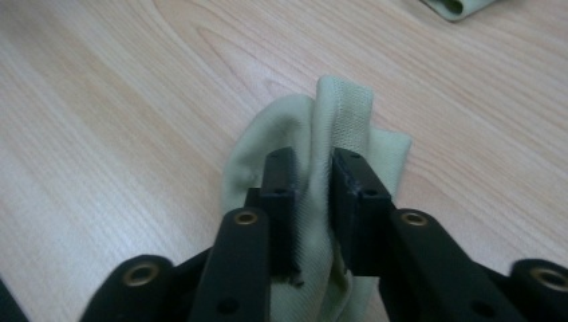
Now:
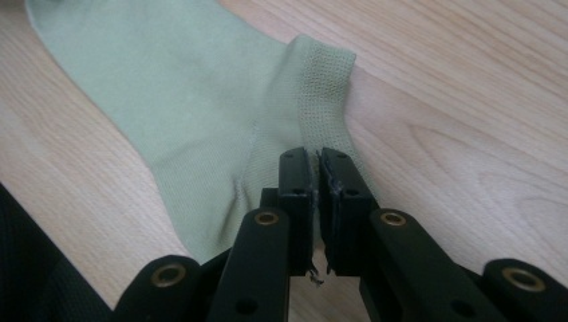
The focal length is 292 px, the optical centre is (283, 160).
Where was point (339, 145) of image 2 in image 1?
moved
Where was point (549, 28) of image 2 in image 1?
out of view
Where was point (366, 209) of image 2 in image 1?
on the gripper
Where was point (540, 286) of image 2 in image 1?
on the gripper
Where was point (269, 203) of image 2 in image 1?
on the gripper
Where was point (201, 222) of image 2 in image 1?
out of view
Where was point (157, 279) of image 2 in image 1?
on the gripper
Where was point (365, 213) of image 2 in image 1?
on the gripper
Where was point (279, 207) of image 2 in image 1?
on the gripper
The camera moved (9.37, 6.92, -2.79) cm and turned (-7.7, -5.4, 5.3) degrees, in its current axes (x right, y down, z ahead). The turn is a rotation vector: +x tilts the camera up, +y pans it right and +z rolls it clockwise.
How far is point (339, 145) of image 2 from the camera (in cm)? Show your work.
Match in image 1: it moved, so can't triangulate
Depth by eye ≈ 9.8 cm
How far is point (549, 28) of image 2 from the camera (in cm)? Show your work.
Match in image 1: out of view, so can't triangulate
Depth by eye ≈ 12.2 cm
